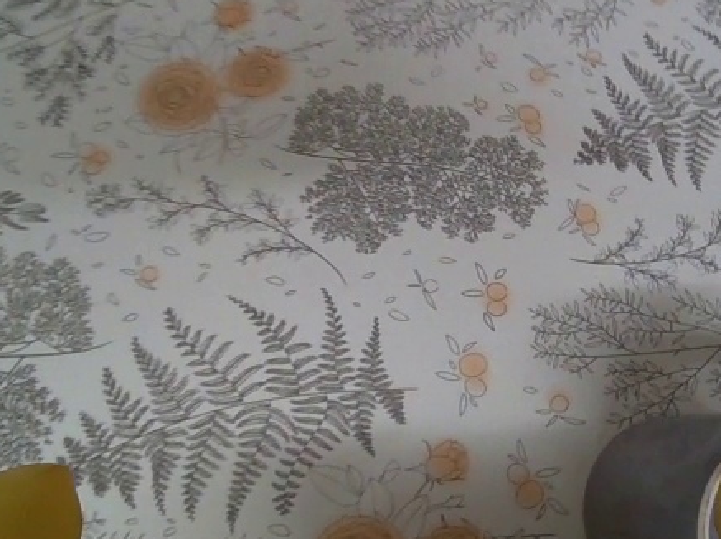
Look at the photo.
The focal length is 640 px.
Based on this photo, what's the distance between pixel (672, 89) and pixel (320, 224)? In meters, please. 0.201
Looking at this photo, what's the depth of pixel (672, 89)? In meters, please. 0.334
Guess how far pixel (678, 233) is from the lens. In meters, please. 0.314
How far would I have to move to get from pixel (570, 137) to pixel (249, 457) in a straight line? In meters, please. 0.221
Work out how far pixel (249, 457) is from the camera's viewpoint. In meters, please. 0.285
